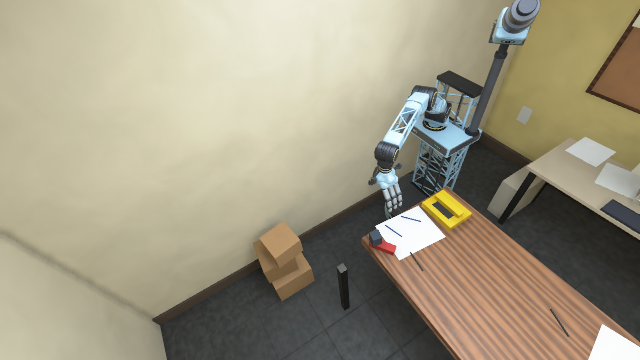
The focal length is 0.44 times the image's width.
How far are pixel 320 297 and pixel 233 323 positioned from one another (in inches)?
28.63

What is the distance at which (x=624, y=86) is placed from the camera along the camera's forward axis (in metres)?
2.101

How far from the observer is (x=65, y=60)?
3.571 ft

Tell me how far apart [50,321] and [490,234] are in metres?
2.361

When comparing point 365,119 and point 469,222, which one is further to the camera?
point 365,119

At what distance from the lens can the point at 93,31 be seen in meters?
1.079

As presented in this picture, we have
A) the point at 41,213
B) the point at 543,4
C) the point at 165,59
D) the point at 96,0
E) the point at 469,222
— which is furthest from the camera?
the point at 543,4

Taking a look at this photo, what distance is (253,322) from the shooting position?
235.0 cm

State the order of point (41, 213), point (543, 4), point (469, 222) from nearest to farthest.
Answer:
point (41, 213) < point (469, 222) < point (543, 4)

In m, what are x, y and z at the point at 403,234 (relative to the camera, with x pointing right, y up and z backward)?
(0.528, -0.345, -1.852)

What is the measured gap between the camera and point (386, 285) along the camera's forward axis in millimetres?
2440

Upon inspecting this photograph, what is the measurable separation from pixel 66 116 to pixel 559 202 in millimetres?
3717

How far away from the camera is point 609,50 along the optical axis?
2113mm

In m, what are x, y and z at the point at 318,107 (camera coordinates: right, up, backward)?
(-0.010, 0.463, -1.870)

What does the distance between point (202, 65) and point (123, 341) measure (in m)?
1.741

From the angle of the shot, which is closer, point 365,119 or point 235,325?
point 365,119

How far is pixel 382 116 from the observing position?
226.2 centimetres

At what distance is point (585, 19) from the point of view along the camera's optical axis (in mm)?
2150

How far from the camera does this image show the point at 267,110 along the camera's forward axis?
1684 millimetres

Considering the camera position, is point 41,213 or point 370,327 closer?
point 41,213

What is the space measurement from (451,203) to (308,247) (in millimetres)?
1373

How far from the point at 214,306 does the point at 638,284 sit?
335.8cm

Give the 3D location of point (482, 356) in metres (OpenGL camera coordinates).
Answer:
(0.772, -0.838, -1.392)
